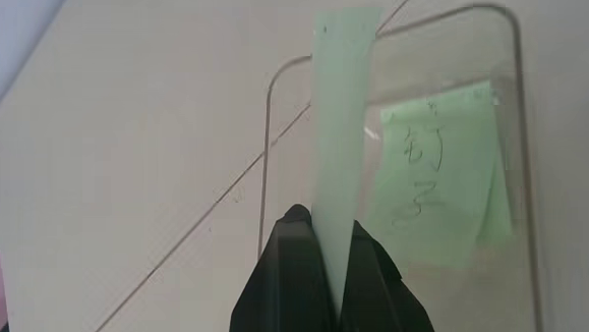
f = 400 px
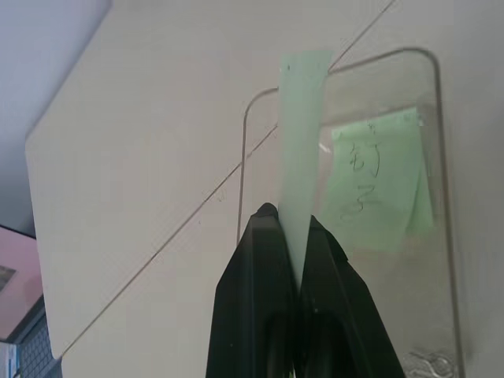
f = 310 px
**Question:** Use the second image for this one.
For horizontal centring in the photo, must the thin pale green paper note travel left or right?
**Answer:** left

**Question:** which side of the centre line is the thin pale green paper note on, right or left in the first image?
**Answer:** right

